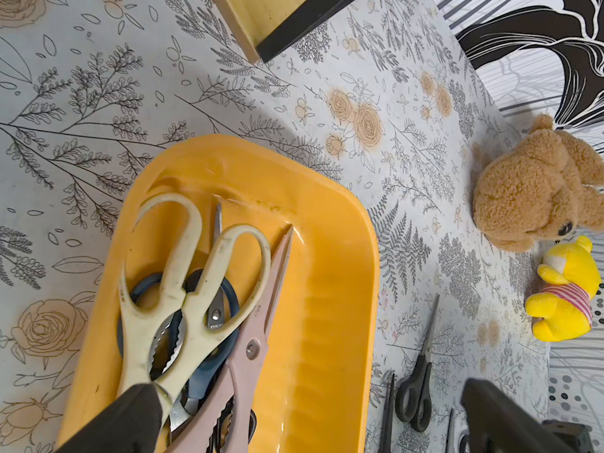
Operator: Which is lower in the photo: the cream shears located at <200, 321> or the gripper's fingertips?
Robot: The gripper's fingertips are lower in the photo.
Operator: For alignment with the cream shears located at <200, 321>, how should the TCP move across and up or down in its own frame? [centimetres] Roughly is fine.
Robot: You'd move 6 centimetres to the left and 5 centimetres down.
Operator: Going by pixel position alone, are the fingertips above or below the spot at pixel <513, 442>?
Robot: In the photo, the fingertips are above the spot at pixel <513, 442>.
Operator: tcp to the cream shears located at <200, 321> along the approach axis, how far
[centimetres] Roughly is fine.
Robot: 7 centimetres along the approach axis.
